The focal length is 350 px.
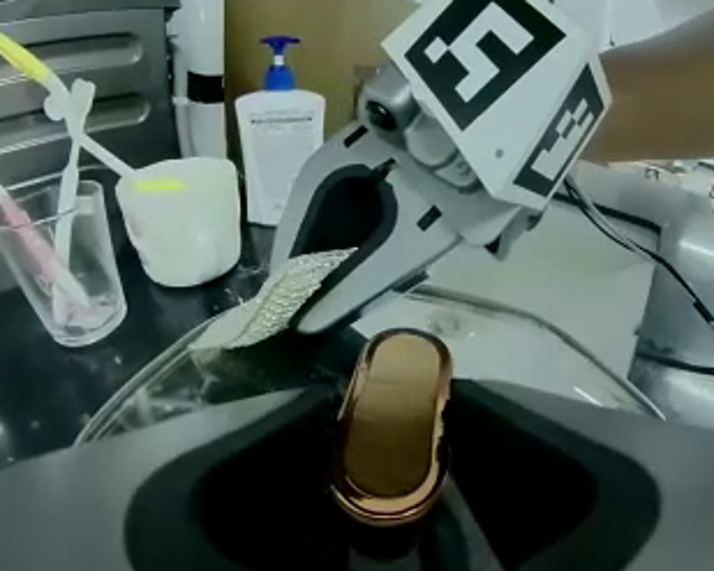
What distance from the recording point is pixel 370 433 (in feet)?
0.394

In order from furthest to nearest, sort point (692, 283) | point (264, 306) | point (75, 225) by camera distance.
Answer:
point (692, 283), point (75, 225), point (264, 306)

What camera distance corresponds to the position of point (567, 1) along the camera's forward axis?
110.4cm

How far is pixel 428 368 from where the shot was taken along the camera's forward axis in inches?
4.79

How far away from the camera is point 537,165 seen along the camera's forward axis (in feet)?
0.373

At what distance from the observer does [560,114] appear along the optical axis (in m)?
0.099

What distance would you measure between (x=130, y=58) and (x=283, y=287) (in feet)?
1.730

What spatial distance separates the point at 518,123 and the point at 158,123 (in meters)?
0.597

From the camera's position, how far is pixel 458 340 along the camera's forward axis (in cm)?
24.0

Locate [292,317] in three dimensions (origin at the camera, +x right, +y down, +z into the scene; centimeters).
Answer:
(-3.4, 1.7, 18.4)

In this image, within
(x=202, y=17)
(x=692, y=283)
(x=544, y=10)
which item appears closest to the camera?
(x=544, y=10)

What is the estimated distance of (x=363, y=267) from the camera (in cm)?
17.0

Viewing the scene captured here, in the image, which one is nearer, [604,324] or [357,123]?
[357,123]

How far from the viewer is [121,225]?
373 millimetres

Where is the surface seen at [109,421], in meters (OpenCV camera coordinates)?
(-0.135, 0.080, 0.173)

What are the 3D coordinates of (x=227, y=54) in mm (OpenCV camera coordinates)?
(-321, -538, 696)

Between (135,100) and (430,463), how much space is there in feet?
2.023

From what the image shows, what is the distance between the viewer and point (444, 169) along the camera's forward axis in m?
0.142

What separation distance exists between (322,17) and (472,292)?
0.464m

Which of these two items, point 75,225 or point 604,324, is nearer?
point 75,225

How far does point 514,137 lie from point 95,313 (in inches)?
11.31

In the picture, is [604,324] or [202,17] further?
[202,17]

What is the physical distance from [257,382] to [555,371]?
0.187 metres
